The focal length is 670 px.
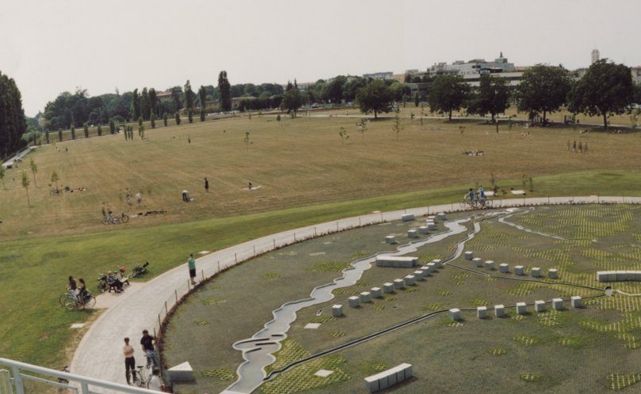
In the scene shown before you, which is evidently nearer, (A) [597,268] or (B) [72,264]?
(A) [597,268]

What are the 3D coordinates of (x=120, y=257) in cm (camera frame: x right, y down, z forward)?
(-1751, 529, 5747)

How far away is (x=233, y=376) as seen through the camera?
32017mm

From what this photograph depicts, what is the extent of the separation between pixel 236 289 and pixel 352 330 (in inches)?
467

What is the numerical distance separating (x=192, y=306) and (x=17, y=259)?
2558 cm

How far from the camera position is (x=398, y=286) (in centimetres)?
4436

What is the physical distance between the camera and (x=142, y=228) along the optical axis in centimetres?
7491

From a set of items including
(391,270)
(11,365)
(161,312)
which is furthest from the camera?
(391,270)

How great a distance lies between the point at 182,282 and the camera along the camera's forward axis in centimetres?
4833

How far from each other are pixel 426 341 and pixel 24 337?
2314 cm

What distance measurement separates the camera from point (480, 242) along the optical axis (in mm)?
54740

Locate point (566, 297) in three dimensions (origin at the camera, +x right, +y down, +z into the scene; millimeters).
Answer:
(14782, 6061, 40617)

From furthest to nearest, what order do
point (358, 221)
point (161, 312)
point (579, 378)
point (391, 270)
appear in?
point (358, 221)
point (391, 270)
point (161, 312)
point (579, 378)

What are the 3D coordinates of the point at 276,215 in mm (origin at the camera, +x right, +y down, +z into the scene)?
(-5003, 2111, 74841)

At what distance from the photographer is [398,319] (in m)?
38.6

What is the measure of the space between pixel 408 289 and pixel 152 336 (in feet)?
55.5

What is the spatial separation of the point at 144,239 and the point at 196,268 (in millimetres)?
15524

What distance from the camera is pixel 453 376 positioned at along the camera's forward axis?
99.7ft

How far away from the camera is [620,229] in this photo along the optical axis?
57.1 metres

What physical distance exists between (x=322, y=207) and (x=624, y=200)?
32269 millimetres

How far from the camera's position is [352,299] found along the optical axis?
137ft

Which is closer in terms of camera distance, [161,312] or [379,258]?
[161,312]

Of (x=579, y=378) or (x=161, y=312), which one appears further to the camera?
(x=161, y=312)
